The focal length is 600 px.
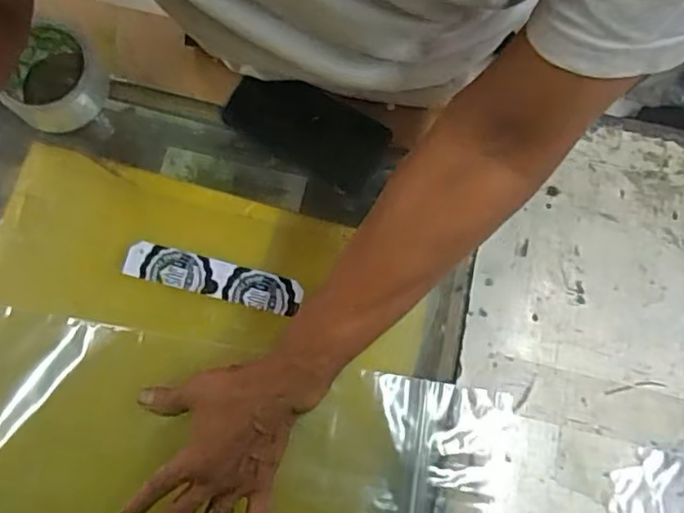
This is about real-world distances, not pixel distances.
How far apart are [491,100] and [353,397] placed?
278mm

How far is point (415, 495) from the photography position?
20.29 inches

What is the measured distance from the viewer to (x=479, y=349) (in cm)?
54.1

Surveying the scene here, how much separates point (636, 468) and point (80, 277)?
0.504m

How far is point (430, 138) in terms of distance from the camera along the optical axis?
0.393 meters

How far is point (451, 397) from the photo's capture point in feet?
1.747

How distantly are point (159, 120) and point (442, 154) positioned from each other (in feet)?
0.970

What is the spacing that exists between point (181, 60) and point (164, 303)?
23.4cm

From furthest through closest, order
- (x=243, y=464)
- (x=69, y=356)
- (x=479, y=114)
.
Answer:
1. (x=69, y=356)
2. (x=243, y=464)
3. (x=479, y=114)

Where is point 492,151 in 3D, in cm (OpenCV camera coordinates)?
(9.2, -6.5, 37.0)

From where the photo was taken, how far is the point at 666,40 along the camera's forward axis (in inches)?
11.13

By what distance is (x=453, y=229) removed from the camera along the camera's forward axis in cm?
39.3

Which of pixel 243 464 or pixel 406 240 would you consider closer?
pixel 406 240

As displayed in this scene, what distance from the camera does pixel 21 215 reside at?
1.827ft

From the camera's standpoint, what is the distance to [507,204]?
37.8 centimetres

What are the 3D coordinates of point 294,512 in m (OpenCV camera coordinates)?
(-0.040, 0.204, 0.508)

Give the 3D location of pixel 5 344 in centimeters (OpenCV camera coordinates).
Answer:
(-28.7, 7.3, 50.9)

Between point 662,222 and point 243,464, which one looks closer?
point 243,464

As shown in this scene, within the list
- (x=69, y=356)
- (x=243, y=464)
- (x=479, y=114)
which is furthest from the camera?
(x=69, y=356)

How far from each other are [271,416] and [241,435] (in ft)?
0.088

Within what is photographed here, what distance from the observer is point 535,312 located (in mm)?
548

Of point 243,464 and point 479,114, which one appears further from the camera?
point 243,464

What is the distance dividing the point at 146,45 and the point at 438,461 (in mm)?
464
